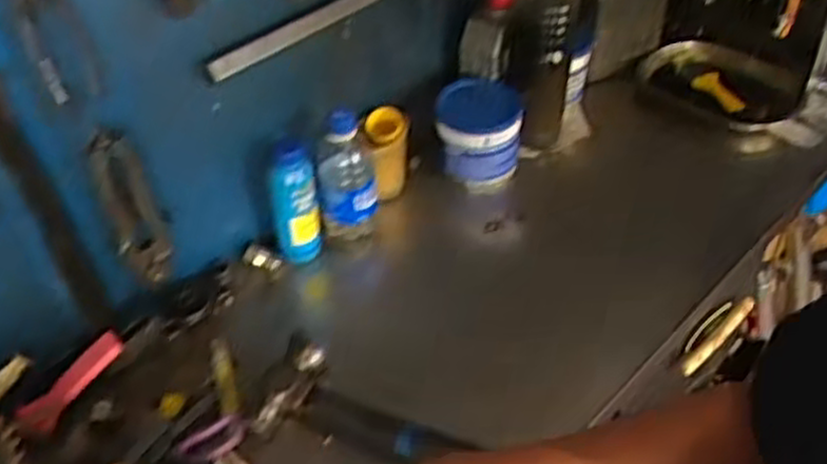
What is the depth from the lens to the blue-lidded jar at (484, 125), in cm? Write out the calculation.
Edge pixels: (479, 78), (479, 187)
Physical size parallel to the image plane: about 13.4 cm
Size in pixels = 187 - 78 = 109 px
Focal length: about 820 px
Depth = focal length * physical size / size in pixels = 820 * 13.4 / 109 = 100.8 cm
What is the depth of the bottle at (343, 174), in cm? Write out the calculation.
Edge pixels: (337, 110), (354, 239)
Physical size parallel to the image plane: about 14.7 cm
Size in pixels = sqrt((354 - 337)^2 + (239 - 110)^2) = 130 px
Depth = focal length * physical size / size in pixels = 820 * 14.7 / 130 = 92.7 cm
